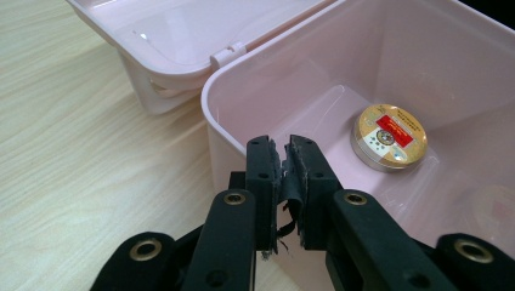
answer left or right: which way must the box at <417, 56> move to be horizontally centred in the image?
left
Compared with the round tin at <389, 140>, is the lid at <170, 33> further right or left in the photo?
left
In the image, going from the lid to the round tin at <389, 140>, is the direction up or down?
down
